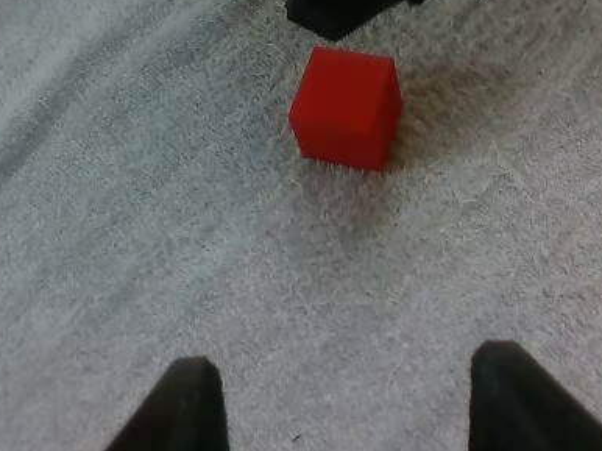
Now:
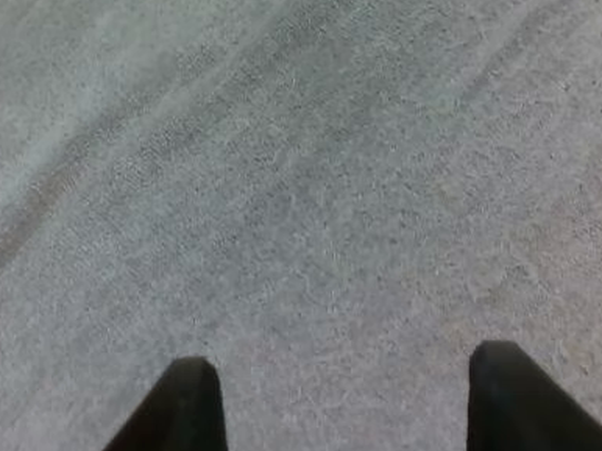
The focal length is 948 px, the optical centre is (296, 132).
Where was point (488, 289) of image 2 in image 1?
[475, 196]
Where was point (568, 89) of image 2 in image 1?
[559, 9]
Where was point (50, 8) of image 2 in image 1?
out of view
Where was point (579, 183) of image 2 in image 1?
[566, 97]
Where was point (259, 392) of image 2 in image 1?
[252, 290]
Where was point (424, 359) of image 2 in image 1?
[411, 260]
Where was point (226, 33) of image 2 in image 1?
out of view
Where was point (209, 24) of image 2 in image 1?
out of view
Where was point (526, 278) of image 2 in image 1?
[511, 186]
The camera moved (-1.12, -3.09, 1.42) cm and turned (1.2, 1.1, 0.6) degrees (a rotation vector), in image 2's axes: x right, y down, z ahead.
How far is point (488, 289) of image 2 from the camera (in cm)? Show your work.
In image 1: (475, 196)
Lens distortion: small
Without the rotation = (475, 196) rotated by (-1.2, -1.1, -0.6) degrees = (457, 214)
Shift in y = 214 - 289 = -75 px
Pixels from centre = 214 - 132 = 82 px
Depth = (focal length × move down - pixels from centre × move ahead) / shift = (948 × (-3.09) - 82 × 1.42) / (-75) = (-2929.32 - 116.44) / (-75) = -3045.76 / (-75) = 40.6 cm
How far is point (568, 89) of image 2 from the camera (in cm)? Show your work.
In image 1: (559, 9)
Lens distortion: small
Without the rotation = (559, 9) rotated by (-1.2, -1.1, -0.6) degrees = (538, 27)
Shift in y = 27 - 89 = -62 px
Pixels from centre = 27 - 132 = -105 px
Depth = (focal length × move down - pixels from centre × move ahead) / shift = (948 × (-3.09) - (-105) × 1.42) / (-62) = (-2929.32 - (-149.1)) / (-62) = -2780.22 / (-62) = 44.8 cm
